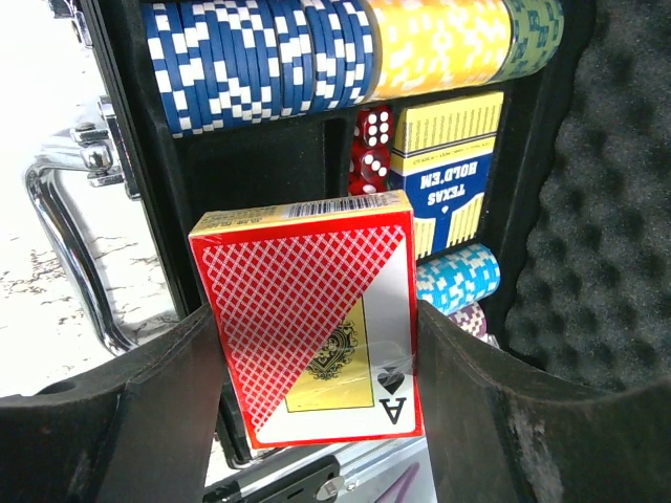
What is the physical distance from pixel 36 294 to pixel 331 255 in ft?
0.45

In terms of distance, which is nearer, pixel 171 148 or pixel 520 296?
pixel 171 148

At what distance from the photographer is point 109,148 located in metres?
0.13

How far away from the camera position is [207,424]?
0.11 m

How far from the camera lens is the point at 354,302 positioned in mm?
127

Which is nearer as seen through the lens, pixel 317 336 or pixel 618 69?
pixel 317 336

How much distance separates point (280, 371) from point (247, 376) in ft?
0.04

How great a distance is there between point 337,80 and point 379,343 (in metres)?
0.09

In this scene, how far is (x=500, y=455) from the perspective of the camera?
0.06 m

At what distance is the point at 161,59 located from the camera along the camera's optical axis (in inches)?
4.52

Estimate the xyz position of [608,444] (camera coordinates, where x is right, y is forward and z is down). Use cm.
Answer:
(2.9, 4.4, 2.1)

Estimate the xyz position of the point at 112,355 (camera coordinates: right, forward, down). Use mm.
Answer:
(-112, 203, 51)

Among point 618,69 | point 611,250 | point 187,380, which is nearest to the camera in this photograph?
point 187,380

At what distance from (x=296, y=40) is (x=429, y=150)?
98mm

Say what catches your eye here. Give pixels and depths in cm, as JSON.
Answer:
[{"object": "red card box", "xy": [295, 284], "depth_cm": 12.4}, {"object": "chip rows", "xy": [316, 53], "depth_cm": 13.5}]

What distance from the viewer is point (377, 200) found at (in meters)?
0.12

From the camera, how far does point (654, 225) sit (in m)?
0.21

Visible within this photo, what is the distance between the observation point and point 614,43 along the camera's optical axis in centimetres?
19.5
